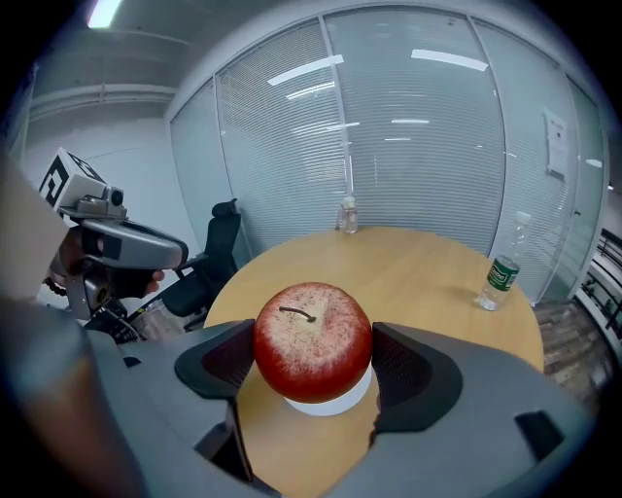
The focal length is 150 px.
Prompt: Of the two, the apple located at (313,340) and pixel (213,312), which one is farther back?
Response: pixel (213,312)

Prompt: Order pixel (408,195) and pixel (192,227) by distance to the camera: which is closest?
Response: pixel (408,195)

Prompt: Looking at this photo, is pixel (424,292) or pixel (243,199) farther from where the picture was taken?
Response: pixel (243,199)

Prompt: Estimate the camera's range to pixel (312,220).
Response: 1.065 metres

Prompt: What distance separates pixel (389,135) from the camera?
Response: 0.656 metres

